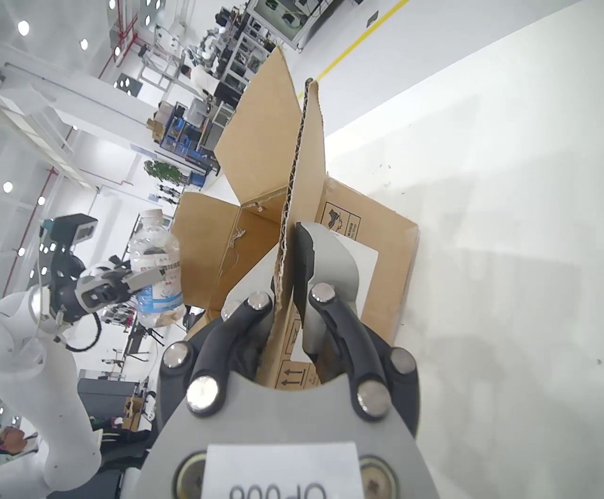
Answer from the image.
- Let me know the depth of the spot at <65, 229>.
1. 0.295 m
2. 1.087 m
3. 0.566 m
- 1.
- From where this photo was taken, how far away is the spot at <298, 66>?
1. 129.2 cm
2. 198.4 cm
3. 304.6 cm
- 3.
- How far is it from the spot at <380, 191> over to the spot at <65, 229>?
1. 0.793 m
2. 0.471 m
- 2.
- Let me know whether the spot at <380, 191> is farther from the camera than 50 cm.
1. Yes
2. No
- 2.
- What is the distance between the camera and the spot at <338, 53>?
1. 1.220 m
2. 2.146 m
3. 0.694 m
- 2.
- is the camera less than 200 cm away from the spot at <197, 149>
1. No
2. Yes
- 1.
